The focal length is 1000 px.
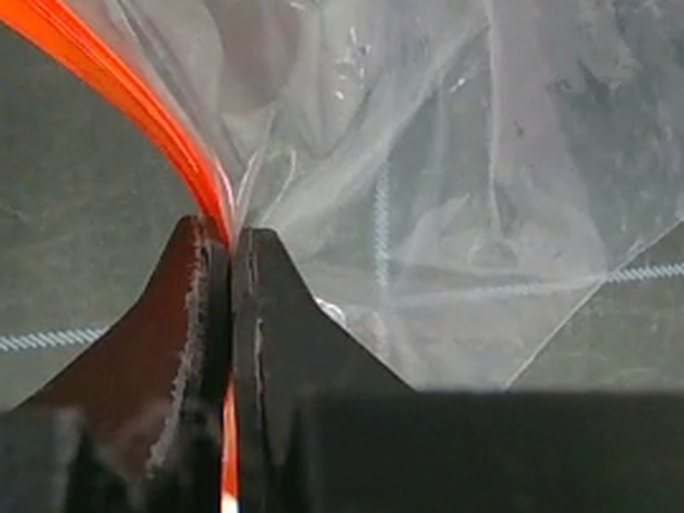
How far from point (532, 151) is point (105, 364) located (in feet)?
0.54

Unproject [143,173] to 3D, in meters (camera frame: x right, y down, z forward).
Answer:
(-0.043, -0.018, 0.214)

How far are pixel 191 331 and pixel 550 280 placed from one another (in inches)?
6.46

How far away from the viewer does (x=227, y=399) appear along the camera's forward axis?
93 millimetres

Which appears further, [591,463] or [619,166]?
[619,166]

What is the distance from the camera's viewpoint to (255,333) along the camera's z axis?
102 mm

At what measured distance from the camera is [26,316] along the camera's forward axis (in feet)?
0.71

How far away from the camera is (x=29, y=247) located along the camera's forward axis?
0.693 feet

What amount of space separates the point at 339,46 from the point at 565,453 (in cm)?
19.3

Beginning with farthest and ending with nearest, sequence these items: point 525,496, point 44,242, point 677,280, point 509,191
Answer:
point 677,280 → point 509,191 → point 44,242 → point 525,496

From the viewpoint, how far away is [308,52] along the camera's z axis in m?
0.22

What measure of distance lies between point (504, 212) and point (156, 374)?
163 mm

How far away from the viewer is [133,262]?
0.22 meters

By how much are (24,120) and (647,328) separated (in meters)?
0.16

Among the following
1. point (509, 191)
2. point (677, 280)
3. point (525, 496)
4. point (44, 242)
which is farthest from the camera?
point (677, 280)

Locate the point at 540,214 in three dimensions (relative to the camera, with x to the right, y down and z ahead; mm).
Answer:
(47, -11, 245)

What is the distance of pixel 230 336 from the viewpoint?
105mm

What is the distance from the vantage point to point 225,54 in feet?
0.73

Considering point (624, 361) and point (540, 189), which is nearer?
point (540, 189)

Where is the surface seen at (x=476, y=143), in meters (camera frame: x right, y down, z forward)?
(0.031, -0.027, 0.235)

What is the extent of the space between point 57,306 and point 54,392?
135 mm

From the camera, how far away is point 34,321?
0.22 metres
